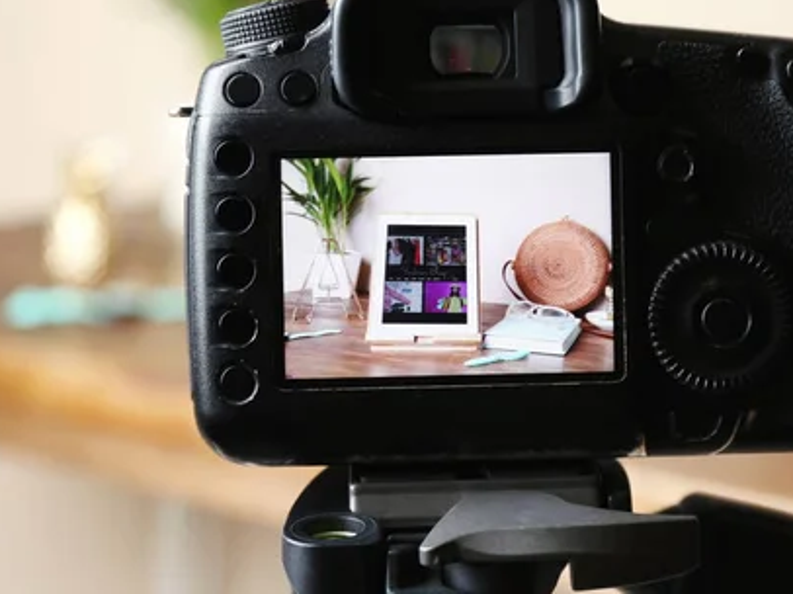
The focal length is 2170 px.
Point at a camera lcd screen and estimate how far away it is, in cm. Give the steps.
Location: (446, 266)
Edge pixels: (286, 270), (610, 258)
Apparent size = √((610 - 286)² + (270 - 258)²) = 324 px
True size ≈ 6.8 cm
Depth = focal length · true size / apparent size = 2170 · 6.8 / 324 = 45.5 cm
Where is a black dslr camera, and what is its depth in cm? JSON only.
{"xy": [504, 161], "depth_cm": 45.1}
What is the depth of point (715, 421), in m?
0.458
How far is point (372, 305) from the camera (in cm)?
45.7
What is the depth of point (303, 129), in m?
0.452
